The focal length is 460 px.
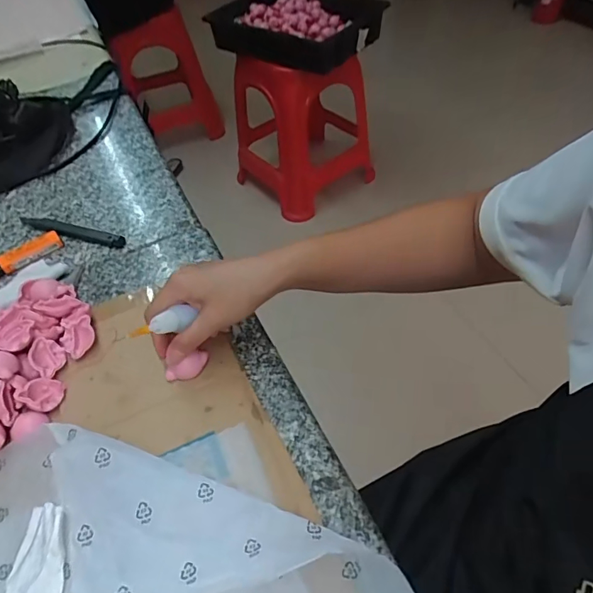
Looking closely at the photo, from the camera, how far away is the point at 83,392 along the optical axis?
1.241 ft

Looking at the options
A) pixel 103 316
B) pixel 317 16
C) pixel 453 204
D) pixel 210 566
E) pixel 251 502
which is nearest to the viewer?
pixel 210 566

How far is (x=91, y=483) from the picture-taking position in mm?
284

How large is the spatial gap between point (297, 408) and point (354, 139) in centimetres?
164.4

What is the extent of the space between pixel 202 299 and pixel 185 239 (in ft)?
0.572

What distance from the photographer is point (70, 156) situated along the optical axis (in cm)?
64.5

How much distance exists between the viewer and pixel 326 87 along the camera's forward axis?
153.7cm

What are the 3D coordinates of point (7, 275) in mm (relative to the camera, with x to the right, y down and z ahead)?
(-319, -23, 497)

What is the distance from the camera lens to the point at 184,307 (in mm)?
356

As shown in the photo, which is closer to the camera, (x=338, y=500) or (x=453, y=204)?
(x=338, y=500)

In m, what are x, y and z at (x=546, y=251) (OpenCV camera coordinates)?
(0.179, -0.032, 0.331)

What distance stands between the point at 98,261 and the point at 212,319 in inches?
8.59

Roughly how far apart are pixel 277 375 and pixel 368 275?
0.117 m

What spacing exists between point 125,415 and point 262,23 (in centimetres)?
133.8

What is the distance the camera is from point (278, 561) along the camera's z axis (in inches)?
10.22

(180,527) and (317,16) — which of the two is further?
(317,16)

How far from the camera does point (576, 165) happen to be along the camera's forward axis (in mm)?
282

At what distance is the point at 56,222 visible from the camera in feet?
1.767

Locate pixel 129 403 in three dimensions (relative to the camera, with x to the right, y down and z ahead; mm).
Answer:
(-138, 88, 369)

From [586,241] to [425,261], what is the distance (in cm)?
13.7

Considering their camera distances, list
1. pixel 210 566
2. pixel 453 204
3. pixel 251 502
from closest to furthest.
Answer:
pixel 210 566
pixel 251 502
pixel 453 204

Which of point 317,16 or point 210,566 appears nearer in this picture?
point 210,566

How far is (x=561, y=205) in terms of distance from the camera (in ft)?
0.978
